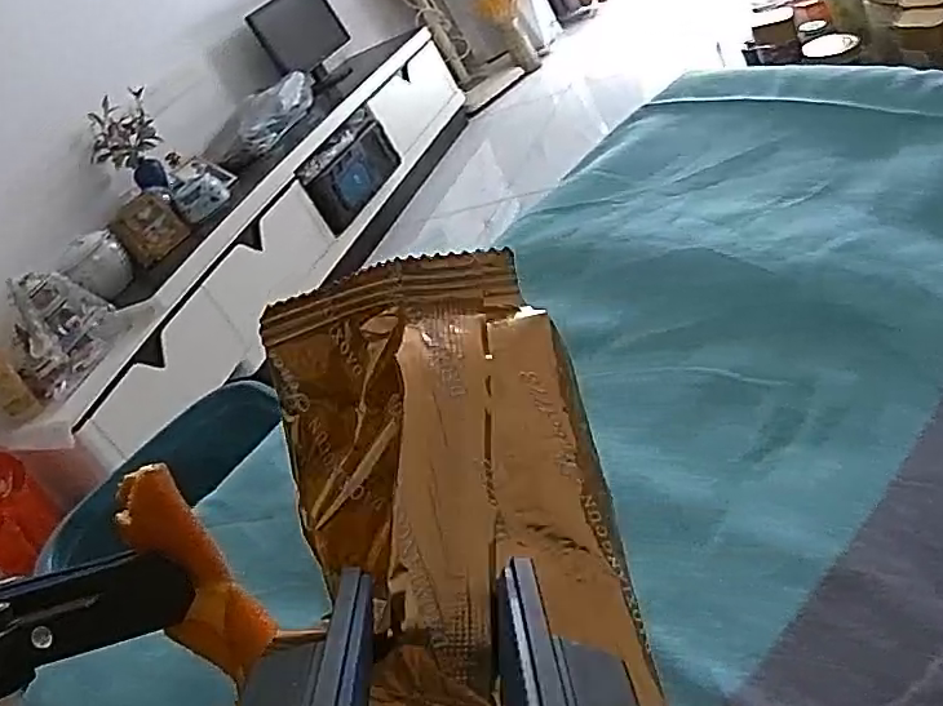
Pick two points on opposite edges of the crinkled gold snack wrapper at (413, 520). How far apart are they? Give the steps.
Actual span ~ 5.7 cm
Edges: (312, 551), (598, 466)
Span in pixels = sqrt((598 - 312)**2 + (551 - 466)**2) = 298 px
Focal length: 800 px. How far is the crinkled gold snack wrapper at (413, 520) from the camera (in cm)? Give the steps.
Depth = focal length * actual span / span in pixels = 800 * 5.7 / 298 = 15.3 cm
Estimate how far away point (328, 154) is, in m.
2.146
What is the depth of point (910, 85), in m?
0.251
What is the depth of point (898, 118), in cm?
24.8
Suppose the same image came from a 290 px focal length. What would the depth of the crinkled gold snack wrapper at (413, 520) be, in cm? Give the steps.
Depth = focal length * actual span / span in pixels = 290 * 5.7 / 298 = 5.5 cm
